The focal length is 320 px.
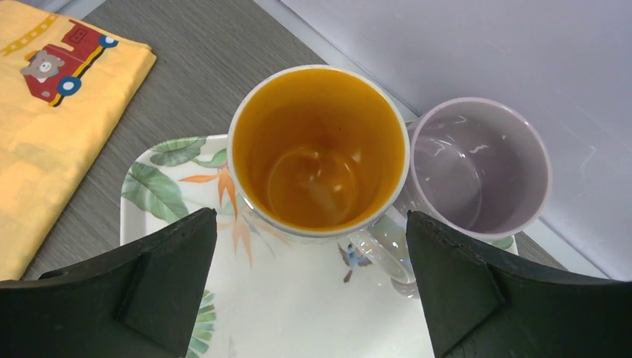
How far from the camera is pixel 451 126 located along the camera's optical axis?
0.23 metres

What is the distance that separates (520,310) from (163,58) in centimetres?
31.8

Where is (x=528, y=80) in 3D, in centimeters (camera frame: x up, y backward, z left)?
(6.3, -19.9, -13.2)

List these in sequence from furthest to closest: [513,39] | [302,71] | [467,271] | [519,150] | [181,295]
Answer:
[519,150]
[513,39]
[302,71]
[181,295]
[467,271]

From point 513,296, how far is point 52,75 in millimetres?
351

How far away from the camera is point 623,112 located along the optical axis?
0.570 ft

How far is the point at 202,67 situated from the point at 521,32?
246 millimetres

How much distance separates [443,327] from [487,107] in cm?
15.1

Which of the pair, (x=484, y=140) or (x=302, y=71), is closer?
(x=302, y=71)

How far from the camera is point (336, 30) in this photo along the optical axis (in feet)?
0.98

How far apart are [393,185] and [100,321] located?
4.91 inches

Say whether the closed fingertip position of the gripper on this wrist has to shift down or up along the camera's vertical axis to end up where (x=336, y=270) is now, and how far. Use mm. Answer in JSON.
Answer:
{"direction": "down", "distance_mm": 53}

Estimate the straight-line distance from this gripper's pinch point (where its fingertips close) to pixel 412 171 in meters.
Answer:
0.07

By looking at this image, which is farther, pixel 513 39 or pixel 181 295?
pixel 513 39

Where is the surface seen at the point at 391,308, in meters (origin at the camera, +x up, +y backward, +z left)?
(-0.101, -0.254, -0.060)

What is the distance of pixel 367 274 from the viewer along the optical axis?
0.847ft

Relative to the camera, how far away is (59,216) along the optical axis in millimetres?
257

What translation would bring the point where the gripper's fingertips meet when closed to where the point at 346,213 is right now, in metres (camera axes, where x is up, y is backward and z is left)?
(-0.008, -0.107, -0.027)

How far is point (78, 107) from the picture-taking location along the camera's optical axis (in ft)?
0.86

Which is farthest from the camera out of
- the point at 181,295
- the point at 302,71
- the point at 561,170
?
the point at 561,170

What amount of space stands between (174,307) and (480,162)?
239 mm

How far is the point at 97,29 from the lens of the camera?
0.29 metres

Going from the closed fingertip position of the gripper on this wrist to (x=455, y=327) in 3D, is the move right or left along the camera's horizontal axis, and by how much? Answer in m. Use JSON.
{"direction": "right", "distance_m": 0.046}

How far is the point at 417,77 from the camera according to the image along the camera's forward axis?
27.0 centimetres

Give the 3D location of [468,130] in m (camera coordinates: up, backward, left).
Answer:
(0.037, -0.231, -0.110)

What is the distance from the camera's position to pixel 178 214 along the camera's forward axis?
0.26 meters

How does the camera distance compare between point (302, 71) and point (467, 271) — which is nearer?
point (467, 271)
